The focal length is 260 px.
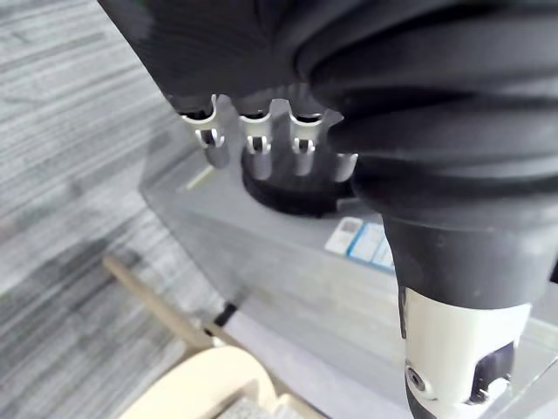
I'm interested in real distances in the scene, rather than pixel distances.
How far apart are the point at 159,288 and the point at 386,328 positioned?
2.037 ft

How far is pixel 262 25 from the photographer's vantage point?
0.064 meters

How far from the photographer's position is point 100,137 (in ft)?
1.864

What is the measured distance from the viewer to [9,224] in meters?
0.482

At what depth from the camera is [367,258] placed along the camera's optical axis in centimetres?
31.8

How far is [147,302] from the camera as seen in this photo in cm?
48.7

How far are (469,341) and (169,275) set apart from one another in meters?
0.798

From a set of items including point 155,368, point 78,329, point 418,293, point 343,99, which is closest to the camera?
point 343,99

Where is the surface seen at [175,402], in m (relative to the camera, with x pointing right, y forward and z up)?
(-0.146, 0.346, -0.241)

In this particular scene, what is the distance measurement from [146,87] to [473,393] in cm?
75.4

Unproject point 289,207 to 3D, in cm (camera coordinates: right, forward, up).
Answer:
(0.3, 42.7, 1.8)

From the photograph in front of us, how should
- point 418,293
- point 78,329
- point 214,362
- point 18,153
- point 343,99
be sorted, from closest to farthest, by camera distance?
point 343,99 → point 418,293 → point 214,362 → point 18,153 → point 78,329

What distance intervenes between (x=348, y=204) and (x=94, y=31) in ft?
1.979

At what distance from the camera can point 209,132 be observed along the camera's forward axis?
14.2 cm

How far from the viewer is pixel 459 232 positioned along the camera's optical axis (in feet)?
0.195

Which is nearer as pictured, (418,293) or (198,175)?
(418,293)

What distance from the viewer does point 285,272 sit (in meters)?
0.477

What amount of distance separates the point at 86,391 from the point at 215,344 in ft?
1.746

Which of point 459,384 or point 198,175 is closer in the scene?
point 459,384

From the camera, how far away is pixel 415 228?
0.064 m

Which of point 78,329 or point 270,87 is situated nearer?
point 270,87

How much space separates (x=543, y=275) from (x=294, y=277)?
410 millimetres

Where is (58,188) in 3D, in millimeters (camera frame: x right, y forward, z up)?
(-459, 530, 61)
